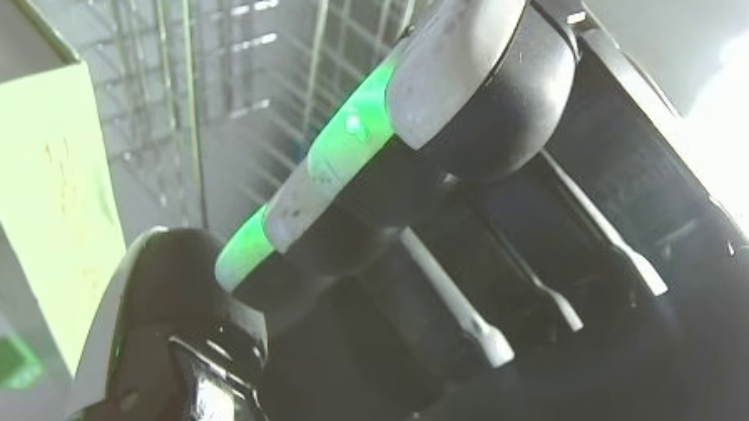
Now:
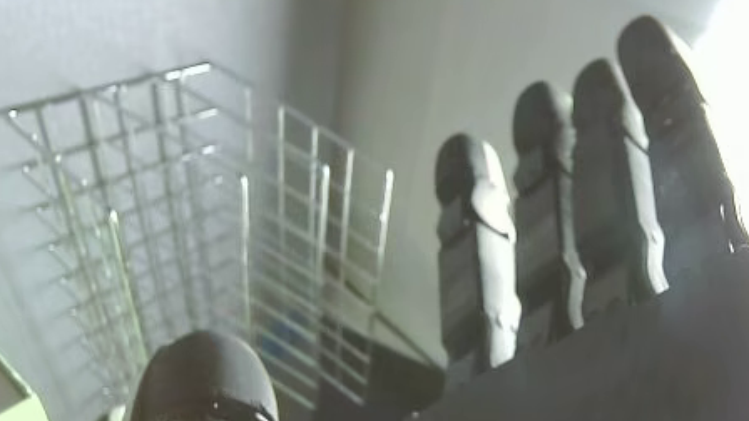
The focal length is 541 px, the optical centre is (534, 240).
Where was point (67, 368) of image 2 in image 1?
hidden
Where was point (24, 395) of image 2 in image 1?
[67, 60]
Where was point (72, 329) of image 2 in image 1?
[96, 70]
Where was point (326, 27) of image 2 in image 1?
out of view
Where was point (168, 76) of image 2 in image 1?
out of view
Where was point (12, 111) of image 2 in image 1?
out of view
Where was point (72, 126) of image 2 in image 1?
out of view
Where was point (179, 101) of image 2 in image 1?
out of view
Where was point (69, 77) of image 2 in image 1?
out of view
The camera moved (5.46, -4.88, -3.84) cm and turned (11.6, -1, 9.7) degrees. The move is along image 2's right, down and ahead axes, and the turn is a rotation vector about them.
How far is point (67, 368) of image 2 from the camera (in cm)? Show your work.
In image 1: hidden, so can't triangulate
Depth by eye: about 35.3 cm
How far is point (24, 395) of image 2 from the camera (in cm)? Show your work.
In image 1: (67, 60)
Lens distortion: too large to triangulate
Depth by eye: about 17.5 cm
